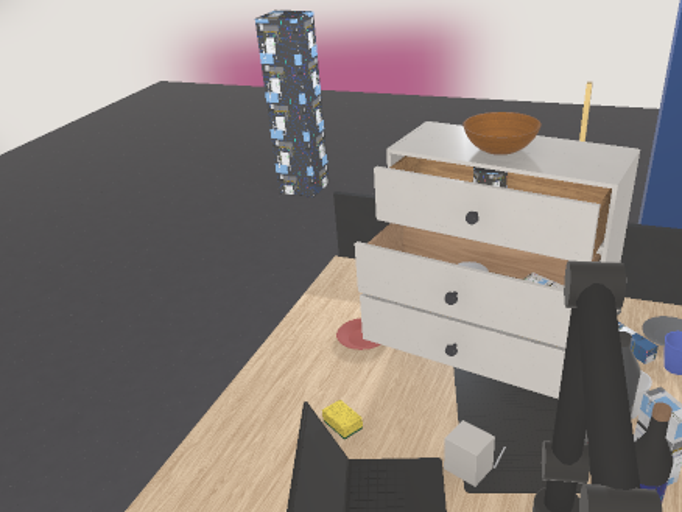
Report the depth difference of the plate seen at (665,324) with respect to the surface at (438,484). -> 0.41 m
Pick the farther one: the cup seen at (681,352) or the box seen at (469,453). -> the cup
How much farther from the camera is the bowl seen at (502,128) than the surface at (559,406)? -> 0.39 m
How far back is the surface at (362,355) relative to the surface at (508,159), as seen by the camera? -> 0.35 m
Check whether the distance from the camera to the surface at (447,487) is below 3.2 m. Yes or no? -> yes
Based on this photo, what's the distance between the bowl seen at (502,128) and the plate seen at (665,324)? -> 0.75 m
Which is at a greater distance from the camera, the surface at (447,469) or the surface at (145,388)? -> the surface at (145,388)
